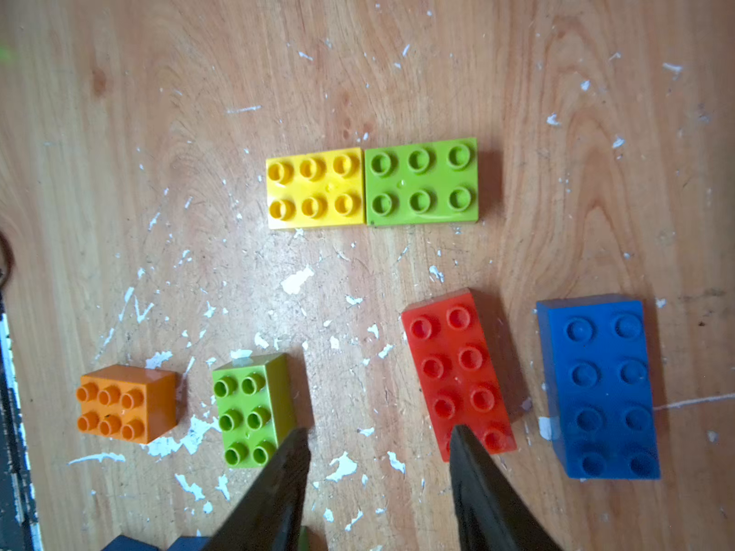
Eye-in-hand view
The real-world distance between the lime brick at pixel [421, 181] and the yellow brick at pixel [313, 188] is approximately 0.05 metres.
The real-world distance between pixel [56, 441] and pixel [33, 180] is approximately 0.17 metres.
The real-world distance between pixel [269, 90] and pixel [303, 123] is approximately 0.03 metres.
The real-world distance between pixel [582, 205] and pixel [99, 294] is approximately 0.28 metres.
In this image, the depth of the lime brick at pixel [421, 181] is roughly 0.13 metres.
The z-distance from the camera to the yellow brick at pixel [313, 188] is 0.14 metres.
